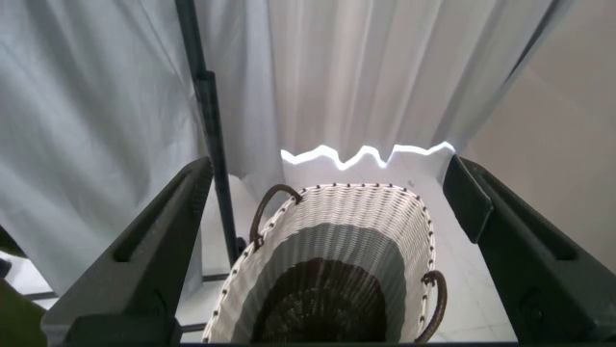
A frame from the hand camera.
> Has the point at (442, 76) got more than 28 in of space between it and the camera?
yes
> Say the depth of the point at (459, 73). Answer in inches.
about 46.0 in
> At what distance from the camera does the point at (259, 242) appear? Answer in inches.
about 22.1 in
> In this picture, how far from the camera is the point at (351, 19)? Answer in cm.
about 98.0 cm
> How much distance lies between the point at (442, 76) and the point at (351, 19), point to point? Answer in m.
about 0.430 m
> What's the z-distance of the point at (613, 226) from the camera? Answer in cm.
about 74.3 cm
